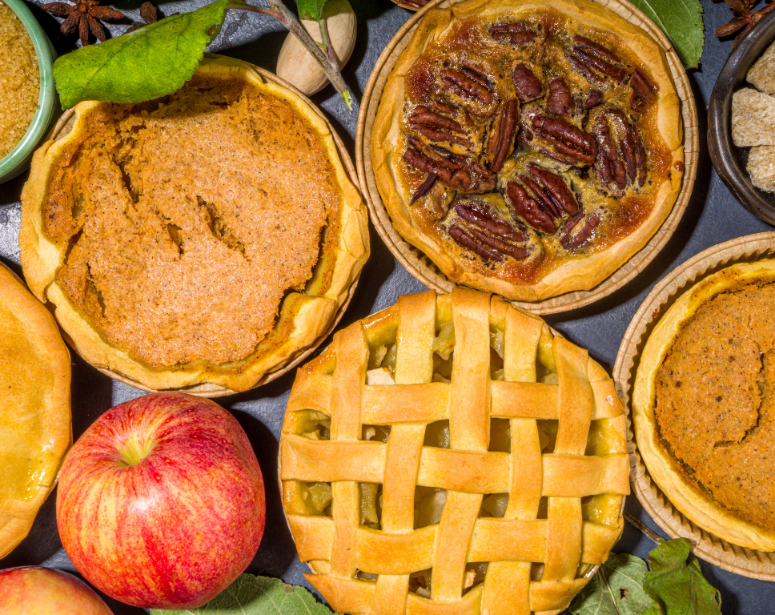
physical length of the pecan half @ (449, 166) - 3.5 centimetres.
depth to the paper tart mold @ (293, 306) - 29.9 centimetres.
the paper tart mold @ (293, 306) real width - 12.4 centimetres.
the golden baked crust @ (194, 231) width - 12.7 centimetres.
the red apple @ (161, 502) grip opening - 7.3 centimetres.
